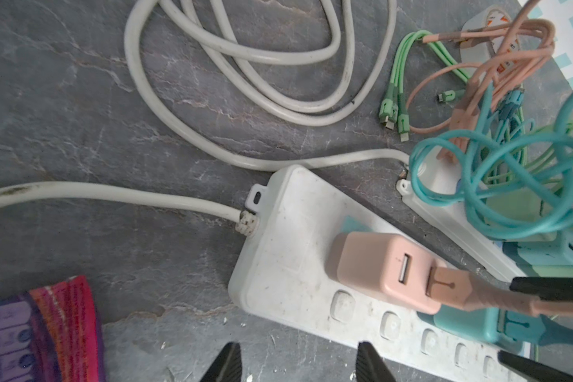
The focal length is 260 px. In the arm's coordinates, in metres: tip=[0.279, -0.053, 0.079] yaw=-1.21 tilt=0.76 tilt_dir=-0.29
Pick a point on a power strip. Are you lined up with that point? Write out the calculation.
Power strip: pixel (282, 287)
Spot straight below the gripper: (238, 314)
Offset right in the picture ≈ 0.014 m
Offset up in the picture ≈ 0.017 m
Picture right, in the arm's axes = (cos(yaw), sin(yaw)) = (cos(-1.21), sin(-1.21)) = (0.353, -0.936)
Picture up, in the arm's axes = (-sin(yaw), cos(yaw)) = (0.936, 0.353)
Move = offset right × picture right + offset up × picture up = 0.014 × (0.353, -0.936) + 0.017 × (0.936, 0.353) = (0.021, -0.007) m
Goal = tip + move = (0.279, -0.053) + (0.021, -0.007) = (0.300, -0.060) m
Distance to move = √(0.021² + (-0.007)²) = 0.022 m
Lined up (within 0.02 m)? 0.022 ≥ 0.02, so no
